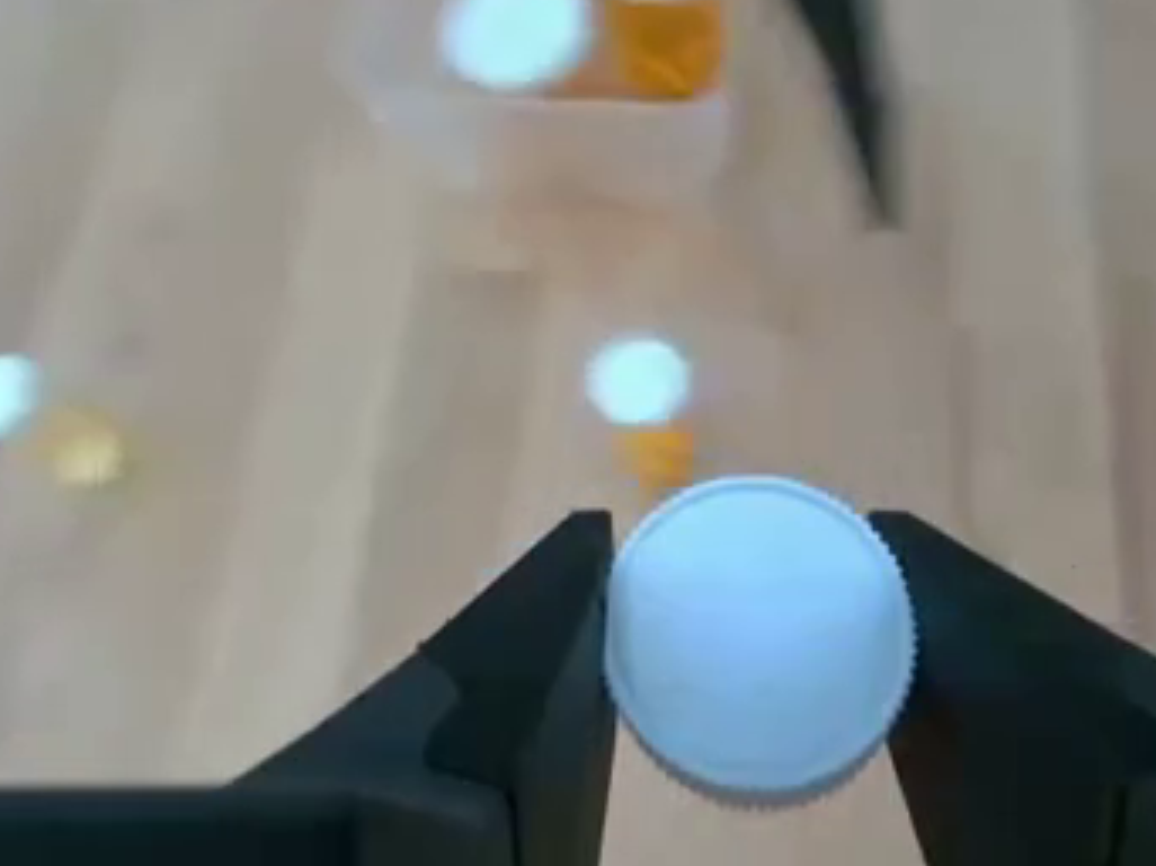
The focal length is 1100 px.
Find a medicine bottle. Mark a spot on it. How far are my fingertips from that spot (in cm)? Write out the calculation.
Where the fingertips would meet: pixel (748, 569), depth ≈ 11.0 cm
Medicine bottle: pixel (758, 634), depth ≈ 8.6 cm
Ahead = object depth − fingertip depth = 8.6 − 11.0 = -2.4 cm
Right of the fingertips ≈ -0.1 cm
Down from the fingertips ≈ 0.1 cm
Straight-line distance = √(ahead² + right² + down²) = √((-2.4)² + (-0.1)² + 0.1²) = 2.4 cm
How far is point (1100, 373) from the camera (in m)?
0.34
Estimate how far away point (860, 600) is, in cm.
8.6
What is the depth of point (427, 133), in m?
0.37
